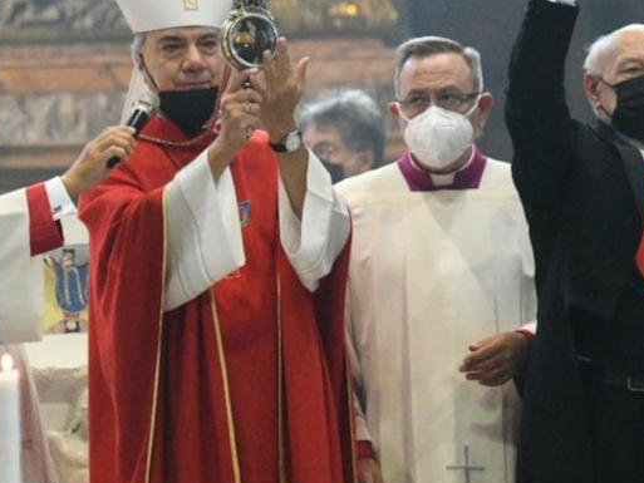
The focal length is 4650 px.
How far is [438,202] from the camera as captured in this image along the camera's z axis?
11826mm

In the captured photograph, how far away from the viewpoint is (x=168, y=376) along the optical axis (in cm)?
1044

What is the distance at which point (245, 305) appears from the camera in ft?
34.3

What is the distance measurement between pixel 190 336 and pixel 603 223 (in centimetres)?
101

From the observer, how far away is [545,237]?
35.7 feet

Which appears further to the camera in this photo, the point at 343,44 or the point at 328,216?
the point at 343,44

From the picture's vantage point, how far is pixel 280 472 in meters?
10.3

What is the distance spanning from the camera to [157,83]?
1081cm

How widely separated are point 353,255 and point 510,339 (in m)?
0.87

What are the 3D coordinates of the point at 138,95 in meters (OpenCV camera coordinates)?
(-0.43, -0.34, 10.92)

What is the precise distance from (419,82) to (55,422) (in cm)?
193

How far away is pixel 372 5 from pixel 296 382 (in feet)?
28.3

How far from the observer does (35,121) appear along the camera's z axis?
1874 cm

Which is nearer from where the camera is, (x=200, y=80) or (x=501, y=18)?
(x=200, y=80)

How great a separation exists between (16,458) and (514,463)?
4725 millimetres

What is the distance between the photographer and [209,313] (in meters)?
10.4

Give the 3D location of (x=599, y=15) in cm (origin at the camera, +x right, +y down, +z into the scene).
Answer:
(127, -103, 2132)

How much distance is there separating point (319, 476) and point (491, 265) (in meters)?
1.63

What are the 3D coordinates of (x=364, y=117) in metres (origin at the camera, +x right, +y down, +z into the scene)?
(0.13, -0.39, 14.59)

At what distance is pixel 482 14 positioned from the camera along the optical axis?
21.1 meters

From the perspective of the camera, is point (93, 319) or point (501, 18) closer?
point (93, 319)
